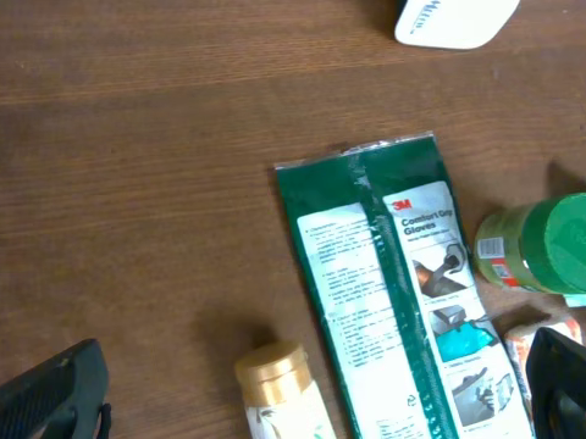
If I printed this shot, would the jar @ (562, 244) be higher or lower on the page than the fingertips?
higher
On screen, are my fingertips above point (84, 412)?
yes
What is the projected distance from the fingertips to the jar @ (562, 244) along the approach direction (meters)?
0.148
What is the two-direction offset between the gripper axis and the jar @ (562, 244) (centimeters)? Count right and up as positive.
[16.3, -5.2]
